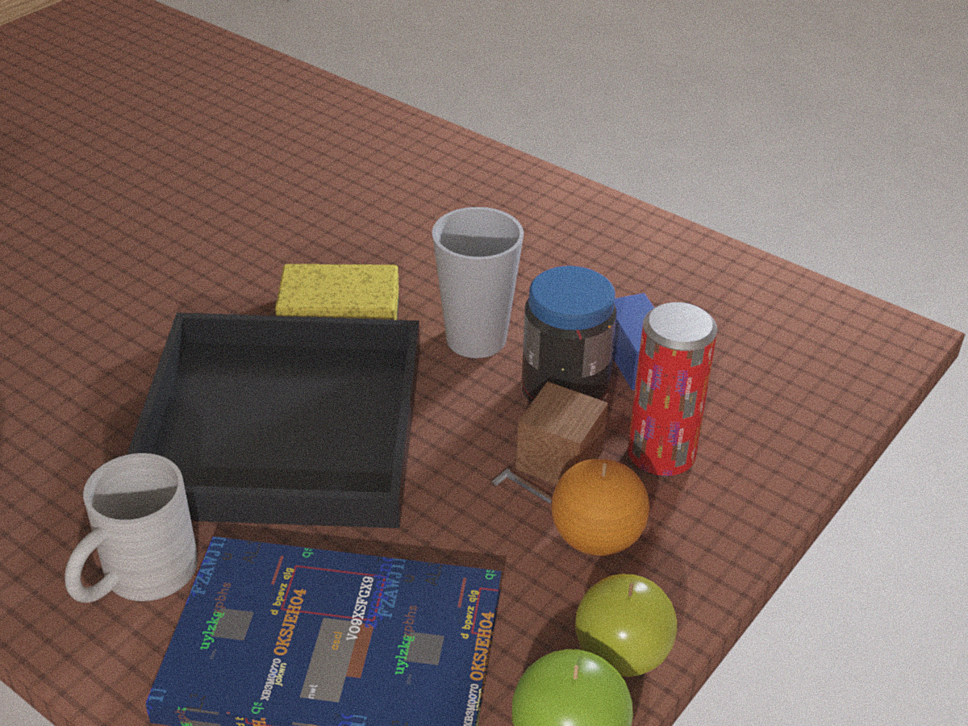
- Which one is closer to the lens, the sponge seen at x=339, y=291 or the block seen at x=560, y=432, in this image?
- The block
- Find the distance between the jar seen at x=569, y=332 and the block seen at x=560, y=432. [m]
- Roughly 0.081 m
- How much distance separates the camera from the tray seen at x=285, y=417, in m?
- Roughly 1.027 m
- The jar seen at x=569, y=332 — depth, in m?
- Roughly 0.979 m
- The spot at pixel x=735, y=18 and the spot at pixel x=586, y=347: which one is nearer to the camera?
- The spot at pixel x=586, y=347
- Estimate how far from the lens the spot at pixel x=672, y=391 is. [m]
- Roughly 0.926 m
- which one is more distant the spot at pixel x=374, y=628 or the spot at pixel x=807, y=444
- The spot at pixel x=807, y=444
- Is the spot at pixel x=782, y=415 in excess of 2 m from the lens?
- Nope
